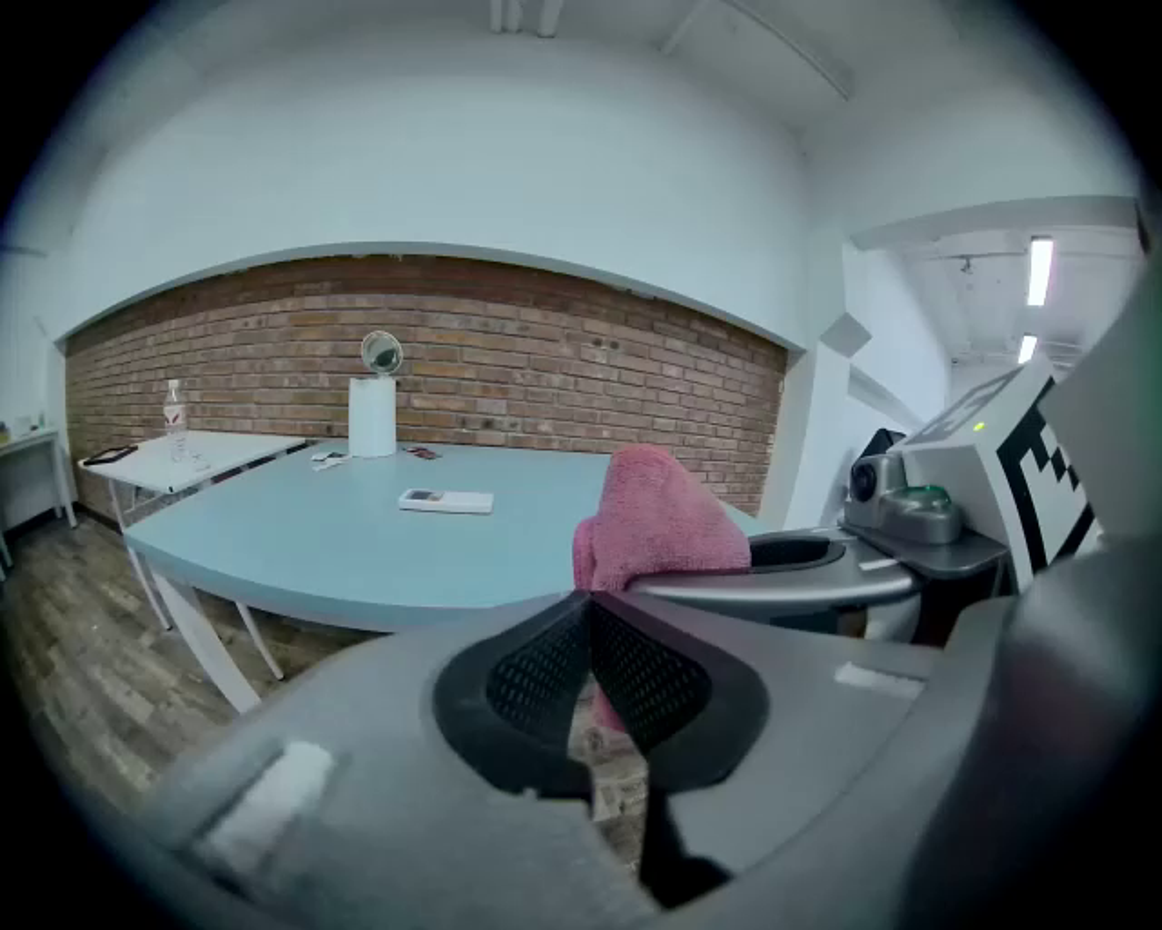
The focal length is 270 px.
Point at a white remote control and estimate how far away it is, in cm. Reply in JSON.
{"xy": [445, 502], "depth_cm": 42.1}
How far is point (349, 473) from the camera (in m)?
0.504
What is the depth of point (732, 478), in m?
1.346
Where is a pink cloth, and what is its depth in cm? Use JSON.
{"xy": [656, 522], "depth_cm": 10.9}
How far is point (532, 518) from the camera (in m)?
0.447
